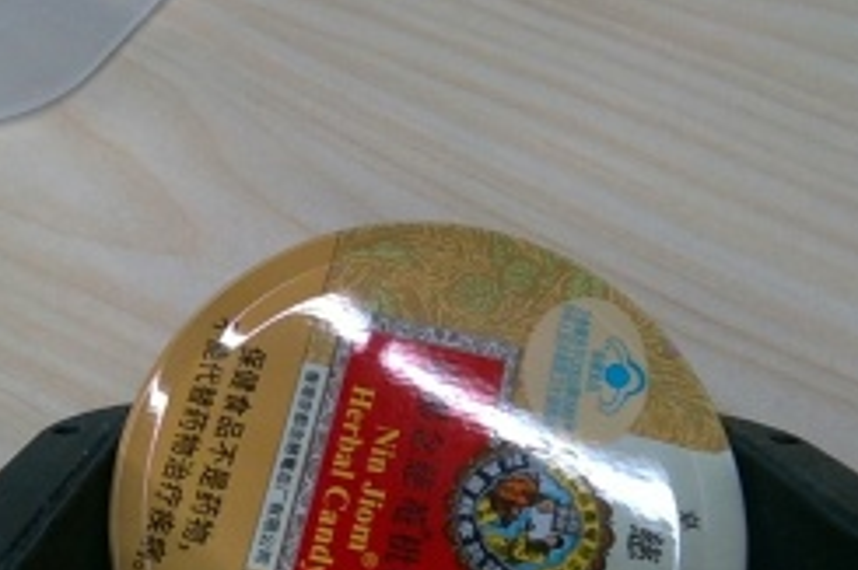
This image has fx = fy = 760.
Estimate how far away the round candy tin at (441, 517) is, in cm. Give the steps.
True size ≈ 6.0 cm
Edge pixels: (113, 517), (740, 517)
Size in pixels = 740 - 113 = 627 px
Distance = focal length × true size / size in pixels = 760 × 6.0 / 627 = 7.3 cm
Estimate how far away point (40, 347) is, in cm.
12.8
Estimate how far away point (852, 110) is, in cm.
14.3
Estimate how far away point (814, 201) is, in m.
0.136
